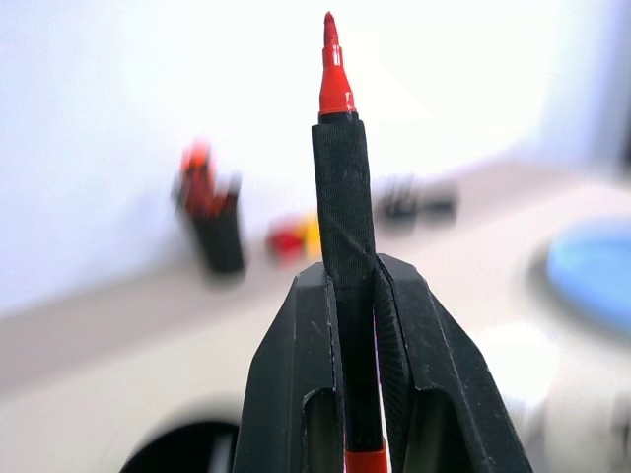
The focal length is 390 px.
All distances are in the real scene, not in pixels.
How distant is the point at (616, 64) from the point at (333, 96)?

1171mm

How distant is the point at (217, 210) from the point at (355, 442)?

435mm

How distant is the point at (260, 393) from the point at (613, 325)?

450mm

